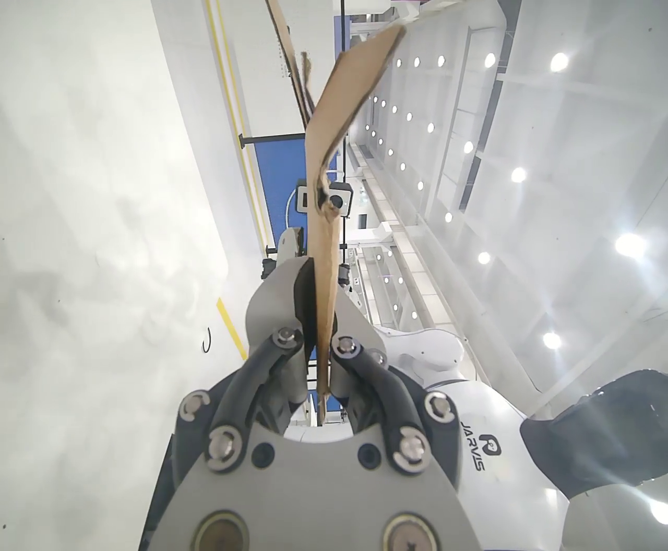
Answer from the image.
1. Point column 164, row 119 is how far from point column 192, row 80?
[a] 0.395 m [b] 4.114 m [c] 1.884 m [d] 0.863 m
[c] 1.884 m
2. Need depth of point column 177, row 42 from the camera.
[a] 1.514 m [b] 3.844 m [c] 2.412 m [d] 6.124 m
[a] 1.514 m
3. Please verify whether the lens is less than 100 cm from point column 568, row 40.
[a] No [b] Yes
[a] No
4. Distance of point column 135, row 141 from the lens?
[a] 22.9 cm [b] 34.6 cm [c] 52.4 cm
[b] 34.6 cm
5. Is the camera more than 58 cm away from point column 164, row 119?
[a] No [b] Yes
[a] No
